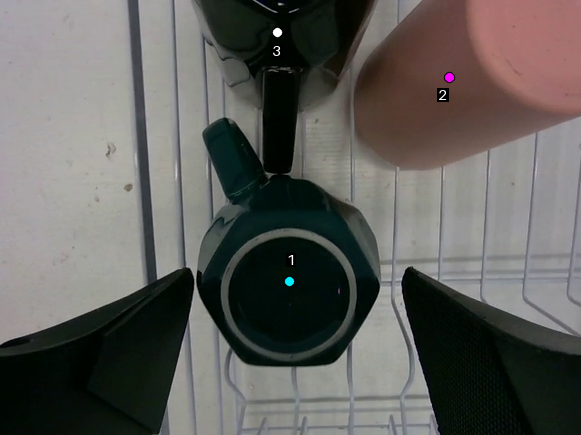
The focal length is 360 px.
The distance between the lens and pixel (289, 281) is 12 centimetres.
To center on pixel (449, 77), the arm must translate right.
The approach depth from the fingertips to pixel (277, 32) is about 5 centimetres.
